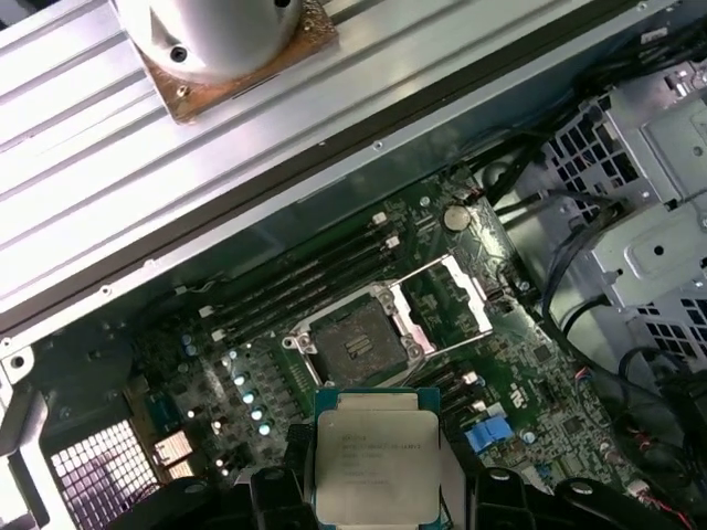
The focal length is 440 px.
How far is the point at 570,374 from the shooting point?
0.333 m

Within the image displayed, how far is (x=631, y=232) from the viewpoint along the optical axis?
0.259 meters

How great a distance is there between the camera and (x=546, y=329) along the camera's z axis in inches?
13.23

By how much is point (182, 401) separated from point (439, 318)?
20.7cm

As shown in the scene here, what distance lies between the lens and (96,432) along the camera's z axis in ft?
0.869

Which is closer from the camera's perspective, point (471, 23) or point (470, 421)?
point (470, 421)

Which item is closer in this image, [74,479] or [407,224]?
[74,479]

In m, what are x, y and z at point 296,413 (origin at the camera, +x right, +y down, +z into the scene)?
(-0.041, 0.108, 0.330)

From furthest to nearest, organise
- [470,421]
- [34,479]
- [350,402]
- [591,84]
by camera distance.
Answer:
[470,421] → [591,84] → [34,479] → [350,402]

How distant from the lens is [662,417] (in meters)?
0.325

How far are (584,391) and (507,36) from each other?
29.7 cm

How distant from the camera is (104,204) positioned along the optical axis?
0.368m

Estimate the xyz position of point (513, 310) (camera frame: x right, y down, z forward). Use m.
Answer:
(0.125, 0.032, 0.338)

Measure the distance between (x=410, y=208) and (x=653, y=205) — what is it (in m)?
0.160

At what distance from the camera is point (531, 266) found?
1.160 ft

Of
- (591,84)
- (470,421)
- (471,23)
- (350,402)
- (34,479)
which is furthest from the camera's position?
(471,23)

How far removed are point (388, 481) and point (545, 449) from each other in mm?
235

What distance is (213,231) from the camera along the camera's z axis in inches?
7.64

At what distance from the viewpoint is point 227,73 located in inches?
13.95

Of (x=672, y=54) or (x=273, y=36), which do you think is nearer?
(x=672, y=54)

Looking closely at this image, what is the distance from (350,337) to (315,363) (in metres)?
0.034

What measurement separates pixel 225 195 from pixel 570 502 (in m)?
0.166

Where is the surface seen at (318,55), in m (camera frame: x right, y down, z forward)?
(-0.028, -0.184, 0.376)
